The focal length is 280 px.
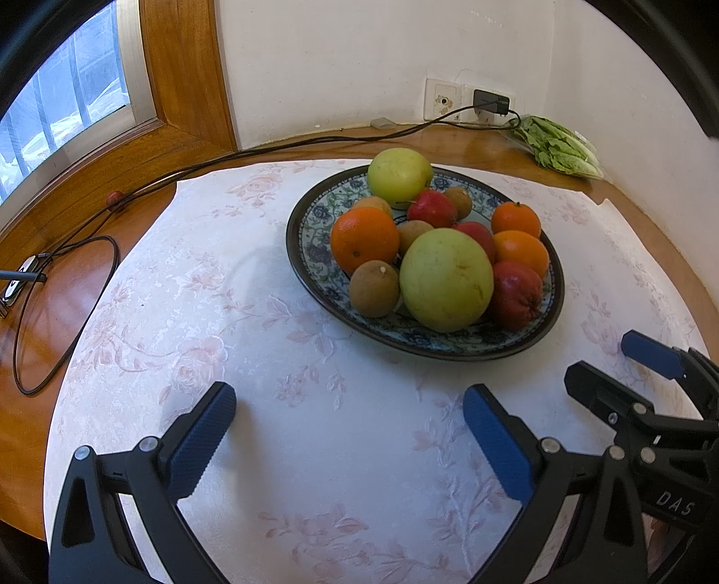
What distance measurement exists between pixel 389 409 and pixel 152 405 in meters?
0.12

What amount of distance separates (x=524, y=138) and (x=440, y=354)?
47.0 cm

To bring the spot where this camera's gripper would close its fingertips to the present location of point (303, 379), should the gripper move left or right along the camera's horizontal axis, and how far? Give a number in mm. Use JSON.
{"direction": "left", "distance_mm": 20}

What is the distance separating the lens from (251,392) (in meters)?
0.11

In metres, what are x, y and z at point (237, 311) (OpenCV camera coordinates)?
(-0.062, 0.002, 0.142)

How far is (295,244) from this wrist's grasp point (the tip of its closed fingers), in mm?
78

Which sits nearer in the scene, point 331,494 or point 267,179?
point 331,494

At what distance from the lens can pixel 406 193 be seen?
0.545 feet

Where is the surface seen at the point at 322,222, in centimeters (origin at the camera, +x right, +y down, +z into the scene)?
(-1.8, -5.5, 17.5)

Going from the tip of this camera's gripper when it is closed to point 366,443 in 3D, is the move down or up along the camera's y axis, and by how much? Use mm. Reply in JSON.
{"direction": "down", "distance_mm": 20}

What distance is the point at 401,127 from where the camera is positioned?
0.39 meters

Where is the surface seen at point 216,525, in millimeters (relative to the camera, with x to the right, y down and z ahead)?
(-54, 88, 75)

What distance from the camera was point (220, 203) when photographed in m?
0.22

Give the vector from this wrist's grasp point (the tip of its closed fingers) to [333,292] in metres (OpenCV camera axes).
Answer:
(-0.008, -0.042, 0.005)

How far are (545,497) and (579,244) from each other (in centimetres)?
25.0

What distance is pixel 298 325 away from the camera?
0.14 meters

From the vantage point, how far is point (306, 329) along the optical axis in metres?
0.14

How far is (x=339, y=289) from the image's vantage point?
14.1cm

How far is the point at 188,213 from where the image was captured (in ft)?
0.70

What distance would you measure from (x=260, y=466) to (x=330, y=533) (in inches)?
1.54

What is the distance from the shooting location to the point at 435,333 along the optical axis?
122mm

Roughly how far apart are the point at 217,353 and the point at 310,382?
0.05 m

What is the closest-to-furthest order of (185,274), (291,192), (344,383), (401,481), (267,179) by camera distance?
(401,481)
(344,383)
(185,274)
(291,192)
(267,179)

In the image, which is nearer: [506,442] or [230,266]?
[506,442]

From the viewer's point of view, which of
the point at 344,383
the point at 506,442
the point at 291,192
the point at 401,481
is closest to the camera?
the point at 506,442

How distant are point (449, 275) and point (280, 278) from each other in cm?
9.7

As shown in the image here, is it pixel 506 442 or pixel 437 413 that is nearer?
pixel 506 442
